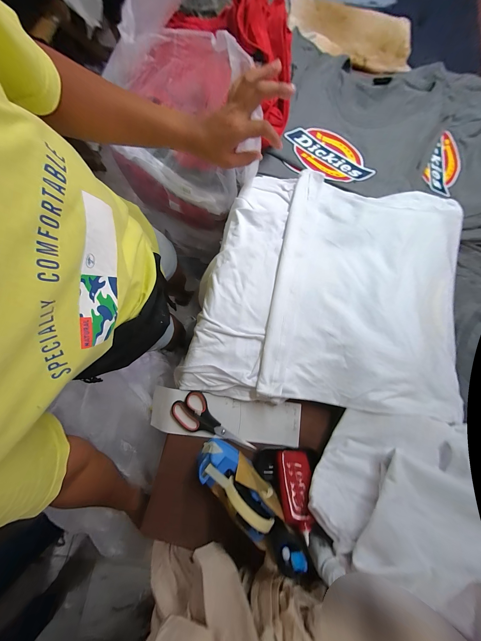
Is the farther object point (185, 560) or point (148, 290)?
point (185, 560)

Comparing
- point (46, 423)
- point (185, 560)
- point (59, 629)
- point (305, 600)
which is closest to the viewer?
point (46, 423)

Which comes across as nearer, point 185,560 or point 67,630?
point 185,560

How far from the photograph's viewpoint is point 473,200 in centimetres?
53.0

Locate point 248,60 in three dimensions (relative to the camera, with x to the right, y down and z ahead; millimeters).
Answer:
(11, -367, 305)

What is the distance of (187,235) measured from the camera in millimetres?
760

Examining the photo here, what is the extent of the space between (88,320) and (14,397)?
8.5cm

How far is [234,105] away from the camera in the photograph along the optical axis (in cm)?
29.0

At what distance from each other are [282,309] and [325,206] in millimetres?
258

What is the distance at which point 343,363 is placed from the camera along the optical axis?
0.406m

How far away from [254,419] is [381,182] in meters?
0.615

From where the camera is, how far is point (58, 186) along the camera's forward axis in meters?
0.173

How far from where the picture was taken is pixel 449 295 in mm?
451

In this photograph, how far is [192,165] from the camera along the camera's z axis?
518mm

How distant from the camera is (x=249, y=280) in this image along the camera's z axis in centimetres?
45.4

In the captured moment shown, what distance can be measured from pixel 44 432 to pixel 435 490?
540 millimetres

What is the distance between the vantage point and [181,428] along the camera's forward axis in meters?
0.417

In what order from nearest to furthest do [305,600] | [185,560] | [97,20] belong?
[305,600], [185,560], [97,20]

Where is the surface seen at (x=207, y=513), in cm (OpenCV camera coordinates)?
(-5.9, 34.4, 38.6)

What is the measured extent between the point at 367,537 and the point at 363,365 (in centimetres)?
24.5

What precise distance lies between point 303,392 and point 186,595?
0.418 m

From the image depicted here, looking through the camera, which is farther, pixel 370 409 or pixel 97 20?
pixel 97 20

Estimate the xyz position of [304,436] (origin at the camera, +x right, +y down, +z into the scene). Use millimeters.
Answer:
(127, 230, 428)
